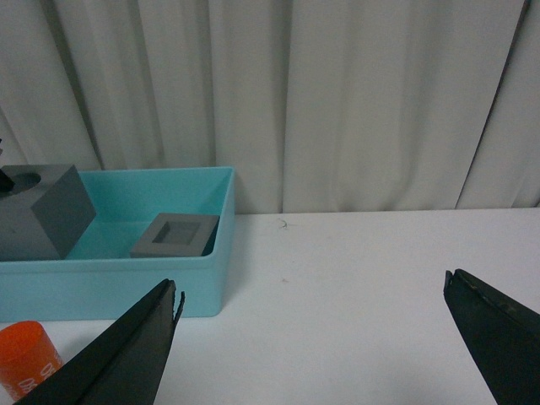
Right now, the box seen at x=98, y=282 is 35 cm from the gripper tips.
The gap from the gripper tips to the orange cylinder is around 32 cm.
The side of the gripper that the square-recess cube seen at x=175, y=235 is on is the left.
